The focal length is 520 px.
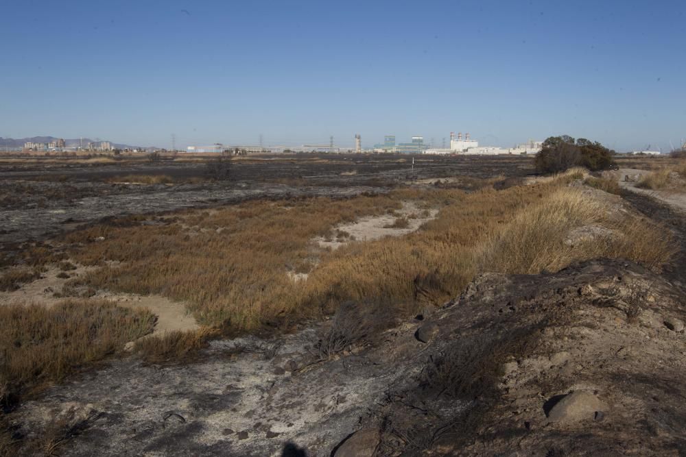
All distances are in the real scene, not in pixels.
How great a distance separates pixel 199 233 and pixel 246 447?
1500 cm

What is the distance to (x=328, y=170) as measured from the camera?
7562 cm

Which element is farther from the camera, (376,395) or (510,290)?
(510,290)

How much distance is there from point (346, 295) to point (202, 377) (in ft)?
10.8

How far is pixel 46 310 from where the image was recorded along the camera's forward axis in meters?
8.55

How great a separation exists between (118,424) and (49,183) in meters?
44.8

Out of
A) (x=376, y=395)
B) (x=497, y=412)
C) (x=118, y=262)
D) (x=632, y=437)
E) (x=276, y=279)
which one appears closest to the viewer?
(x=632, y=437)

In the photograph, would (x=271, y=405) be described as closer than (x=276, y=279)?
Yes

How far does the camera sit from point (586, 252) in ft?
28.8

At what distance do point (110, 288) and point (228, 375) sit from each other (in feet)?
19.1

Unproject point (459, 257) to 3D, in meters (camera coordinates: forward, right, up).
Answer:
(9.73, 2.19, -0.54)

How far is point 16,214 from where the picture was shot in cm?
2397

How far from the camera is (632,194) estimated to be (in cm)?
2481

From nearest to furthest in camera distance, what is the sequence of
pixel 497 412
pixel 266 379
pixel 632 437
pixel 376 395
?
pixel 632 437 → pixel 497 412 → pixel 376 395 → pixel 266 379

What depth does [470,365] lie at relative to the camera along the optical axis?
467 centimetres

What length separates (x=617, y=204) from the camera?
1714cm

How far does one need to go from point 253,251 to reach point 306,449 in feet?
34.9

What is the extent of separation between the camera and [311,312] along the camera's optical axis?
8.26 meters

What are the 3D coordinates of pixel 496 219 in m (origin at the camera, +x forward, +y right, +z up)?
(15.77, 4.64, 0.27)

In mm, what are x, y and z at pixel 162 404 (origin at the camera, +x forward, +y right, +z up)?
(5297, -1838, -1793)

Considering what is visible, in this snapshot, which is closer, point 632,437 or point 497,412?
point 632,437

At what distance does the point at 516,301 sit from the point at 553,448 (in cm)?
301

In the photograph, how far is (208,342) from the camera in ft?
23.3
